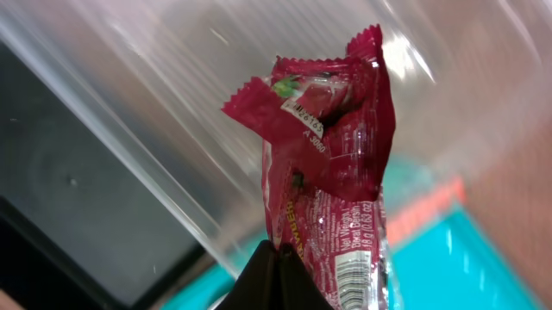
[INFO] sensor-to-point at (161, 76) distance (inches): 9.2
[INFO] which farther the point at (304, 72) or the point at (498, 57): point at (498, 57)
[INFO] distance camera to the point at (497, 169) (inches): 8.9
